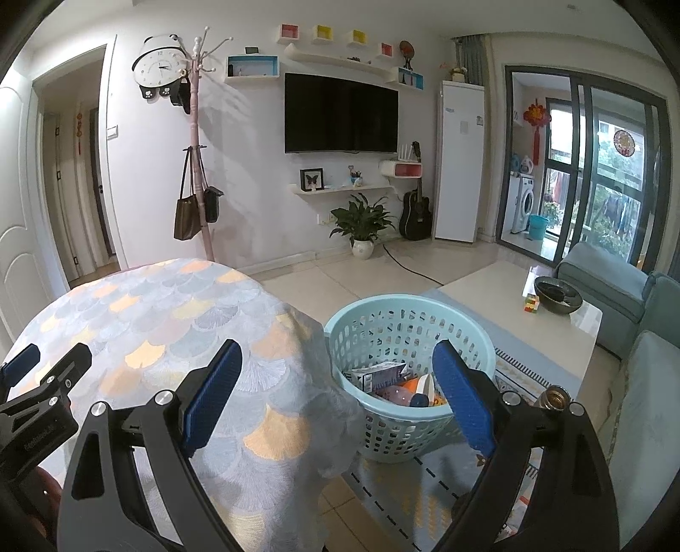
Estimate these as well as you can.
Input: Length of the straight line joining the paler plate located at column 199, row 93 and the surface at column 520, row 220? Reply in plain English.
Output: I don't see the paler plate anywhere in the frame.
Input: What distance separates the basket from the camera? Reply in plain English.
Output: It's about 0.30 m away.
